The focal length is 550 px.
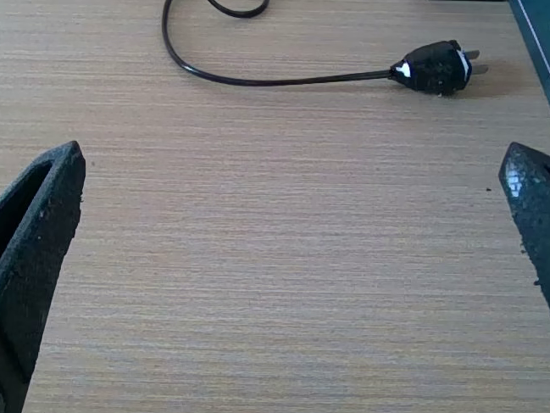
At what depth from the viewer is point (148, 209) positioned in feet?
0.945

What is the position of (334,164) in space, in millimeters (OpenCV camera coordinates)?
(33, -24, 312)

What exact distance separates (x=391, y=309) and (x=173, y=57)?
0.664ft

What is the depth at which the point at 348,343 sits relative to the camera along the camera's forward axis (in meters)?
0.259

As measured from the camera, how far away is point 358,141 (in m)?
0.322

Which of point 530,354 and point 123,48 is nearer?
point 530,354

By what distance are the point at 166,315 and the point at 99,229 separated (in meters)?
0.060

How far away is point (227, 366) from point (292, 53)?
205mm

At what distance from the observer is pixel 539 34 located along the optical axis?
360 millimetres

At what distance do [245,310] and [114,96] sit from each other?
0.515 feet

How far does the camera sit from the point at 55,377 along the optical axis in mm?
241

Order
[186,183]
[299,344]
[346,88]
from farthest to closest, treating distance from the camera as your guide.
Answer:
[346,88]
[186,183]
[299,344]

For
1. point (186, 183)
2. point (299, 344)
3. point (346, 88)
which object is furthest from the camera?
point (346, 88)

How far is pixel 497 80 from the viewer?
1.171 feet

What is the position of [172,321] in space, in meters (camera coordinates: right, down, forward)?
(-0.049, 0.054, 0.258)

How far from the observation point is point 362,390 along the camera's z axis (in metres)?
0.248

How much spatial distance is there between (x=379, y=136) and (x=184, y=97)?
12.0 cm

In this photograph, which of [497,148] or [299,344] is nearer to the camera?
[299,344]

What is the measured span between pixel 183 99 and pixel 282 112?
0.061m

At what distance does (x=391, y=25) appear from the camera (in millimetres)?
375

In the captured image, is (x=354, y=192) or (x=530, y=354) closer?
(x=530, y=354)

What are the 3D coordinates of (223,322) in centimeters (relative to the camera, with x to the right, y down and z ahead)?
(-2.5, 5.4, 25.9)

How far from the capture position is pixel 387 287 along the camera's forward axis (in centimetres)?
27.6
